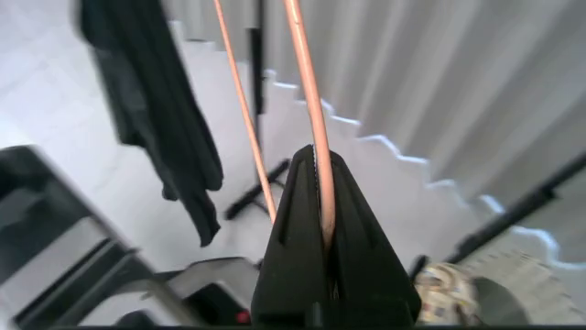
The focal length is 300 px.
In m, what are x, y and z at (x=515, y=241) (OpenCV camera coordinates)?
(0.974, 0.333, 1.260)

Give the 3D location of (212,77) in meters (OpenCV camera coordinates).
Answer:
(-0.476, -0.532, 1.796)

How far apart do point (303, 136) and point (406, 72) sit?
1.908ft

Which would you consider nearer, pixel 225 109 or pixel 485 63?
pixel 485 63

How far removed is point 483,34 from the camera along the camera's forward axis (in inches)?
38.13

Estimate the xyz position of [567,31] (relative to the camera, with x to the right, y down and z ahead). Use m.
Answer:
(0.780, -0.375, 0.825)

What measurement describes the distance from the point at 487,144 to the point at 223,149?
1158 millimetres

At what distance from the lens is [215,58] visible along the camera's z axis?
1905mm

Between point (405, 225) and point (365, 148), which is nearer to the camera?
point (405, 225)

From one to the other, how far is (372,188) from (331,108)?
52.1 centimetres

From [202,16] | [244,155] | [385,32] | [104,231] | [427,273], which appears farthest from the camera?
[202,16]

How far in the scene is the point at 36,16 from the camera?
2.04 m

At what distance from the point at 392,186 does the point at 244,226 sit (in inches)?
28.29

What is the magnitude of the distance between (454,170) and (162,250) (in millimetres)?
1298

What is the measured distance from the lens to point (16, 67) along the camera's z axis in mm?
1714

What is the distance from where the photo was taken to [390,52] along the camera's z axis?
3.952 ft

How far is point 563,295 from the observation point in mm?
699

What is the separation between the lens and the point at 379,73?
1292 mm

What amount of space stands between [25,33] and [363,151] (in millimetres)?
2291

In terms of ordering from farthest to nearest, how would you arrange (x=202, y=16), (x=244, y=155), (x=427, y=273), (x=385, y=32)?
(x=202, y=16)
(x=244, y=155)
(x=385, y=32)
(x=427, y=273)

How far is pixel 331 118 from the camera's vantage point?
5.373ft

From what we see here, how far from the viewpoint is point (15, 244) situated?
0.41 metres

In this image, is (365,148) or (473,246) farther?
(365,148)
